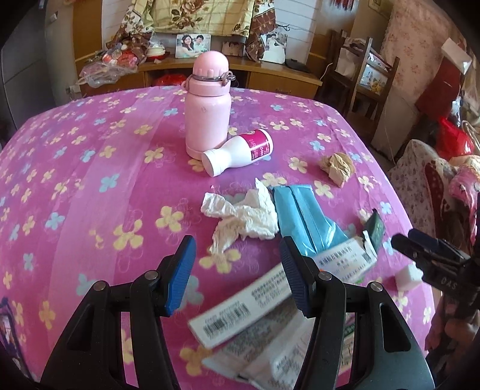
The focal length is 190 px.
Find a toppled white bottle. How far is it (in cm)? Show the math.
Location: (250, 146)
Edges: (232, 137), (242, 166)
Apparent span = √((242 - 232)² + (166 - 137)²) = 31 px
Physical span ≈ 4.6 cm
Depth = focal length · physical span / apparent span = 190 · 4.6 / 31 = 28.2 cm
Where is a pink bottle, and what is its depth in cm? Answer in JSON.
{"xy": [207, 100], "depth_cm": 21.6}
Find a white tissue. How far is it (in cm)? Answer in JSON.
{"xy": [252, 217], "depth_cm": 19.9}
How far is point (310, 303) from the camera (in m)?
0.063
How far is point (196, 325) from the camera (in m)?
0.112
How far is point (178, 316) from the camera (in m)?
0.153
